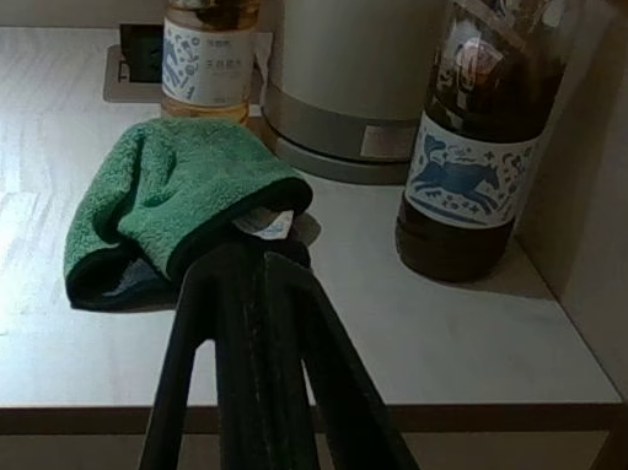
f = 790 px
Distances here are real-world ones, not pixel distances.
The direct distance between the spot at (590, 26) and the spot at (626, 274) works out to 0.13 metres.
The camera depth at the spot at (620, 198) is 0.42 metres.
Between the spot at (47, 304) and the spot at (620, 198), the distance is 0.30 metres.
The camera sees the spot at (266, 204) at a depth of 0.46 metres.
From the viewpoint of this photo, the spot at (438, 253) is 0.47 metres away.
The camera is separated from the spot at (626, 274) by 0.42 metres.
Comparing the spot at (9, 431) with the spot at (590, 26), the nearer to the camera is the spot at (9, 431).
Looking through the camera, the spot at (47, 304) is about 0.42 metres away.
